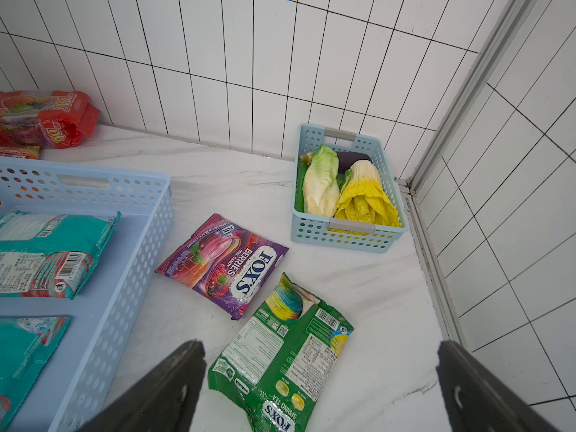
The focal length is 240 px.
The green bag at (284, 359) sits 10 inches from the gripper's fingertips.
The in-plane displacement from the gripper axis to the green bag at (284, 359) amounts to 2 inches left and 8 inches down.
